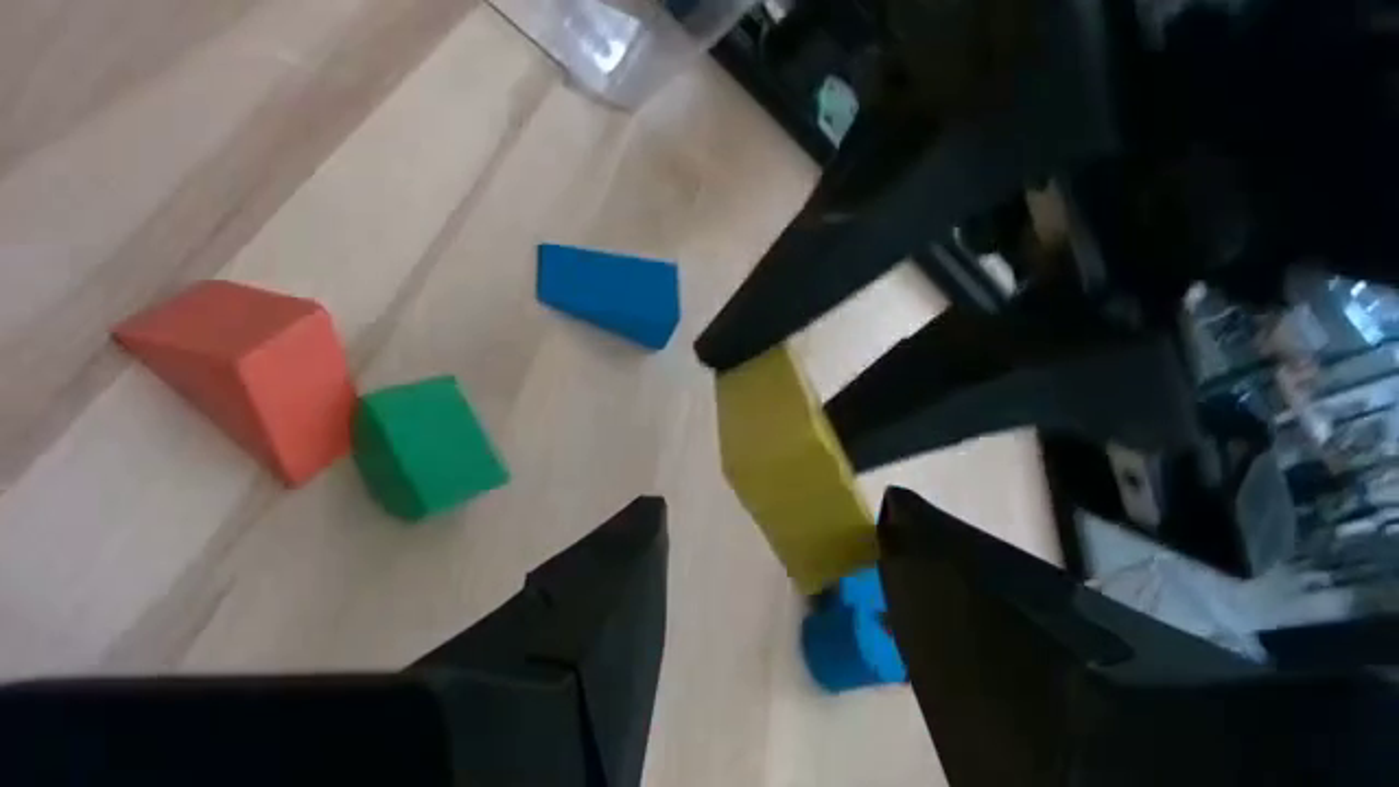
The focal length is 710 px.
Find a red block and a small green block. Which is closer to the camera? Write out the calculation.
Red block: pixel (234, 342), depth ≈ 17.6 cm
Small green block: pixel (425, 455), depth ≈ 20.0 cm
Comparison: 17.6 < 20.0
Answer: red block
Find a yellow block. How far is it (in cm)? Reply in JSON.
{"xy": [790, 473], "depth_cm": 10.4}
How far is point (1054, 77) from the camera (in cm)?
11.8
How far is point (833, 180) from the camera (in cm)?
14.8
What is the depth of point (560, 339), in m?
0.283
